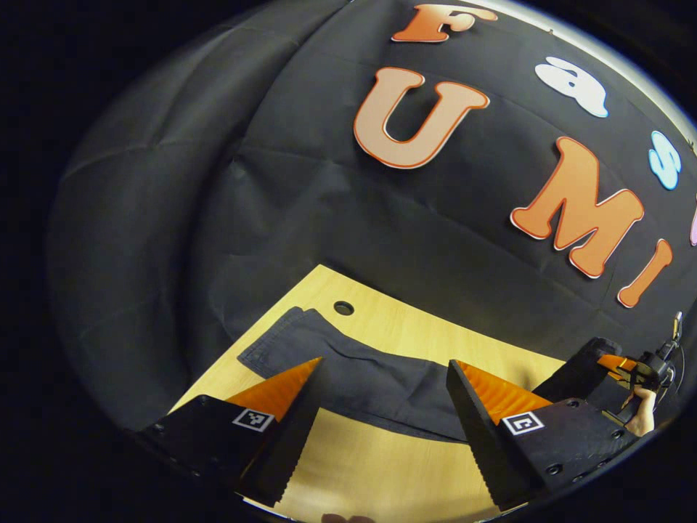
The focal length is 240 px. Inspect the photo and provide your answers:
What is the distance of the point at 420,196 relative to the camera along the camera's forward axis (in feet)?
1.80

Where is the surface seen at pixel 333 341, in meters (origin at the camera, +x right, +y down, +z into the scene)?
(-0.038, 0.200, 0.488)

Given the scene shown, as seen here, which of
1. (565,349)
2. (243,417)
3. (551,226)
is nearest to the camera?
(243,417)

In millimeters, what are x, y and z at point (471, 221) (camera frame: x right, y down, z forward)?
(301, -115, 511)

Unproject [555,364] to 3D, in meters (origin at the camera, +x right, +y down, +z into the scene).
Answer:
(0.792, 0.472, 0.555)

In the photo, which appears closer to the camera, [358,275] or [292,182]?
[292,182]

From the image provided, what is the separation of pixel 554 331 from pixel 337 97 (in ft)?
3.54

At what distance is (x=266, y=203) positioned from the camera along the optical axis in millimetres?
694

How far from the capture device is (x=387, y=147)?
1.713 ft

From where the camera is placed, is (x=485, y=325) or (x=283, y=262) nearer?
(x=485, y=325)

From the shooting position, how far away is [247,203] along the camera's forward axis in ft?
2.22

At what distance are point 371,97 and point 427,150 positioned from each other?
0.25 meters

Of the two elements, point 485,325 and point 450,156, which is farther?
point 485,325

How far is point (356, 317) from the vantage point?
604mm

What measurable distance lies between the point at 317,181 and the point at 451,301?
1.912 ft

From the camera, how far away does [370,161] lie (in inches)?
22.68

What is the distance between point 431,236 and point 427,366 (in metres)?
0.38

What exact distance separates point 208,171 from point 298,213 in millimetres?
330

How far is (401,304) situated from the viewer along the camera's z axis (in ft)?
2.37

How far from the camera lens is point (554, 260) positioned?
43.2cm

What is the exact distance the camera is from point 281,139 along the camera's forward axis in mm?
573

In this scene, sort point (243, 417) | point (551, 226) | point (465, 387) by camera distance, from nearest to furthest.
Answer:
point (243, 417) → point (465, 387) → point (551, 226)

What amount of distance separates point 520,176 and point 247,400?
2.017 feet
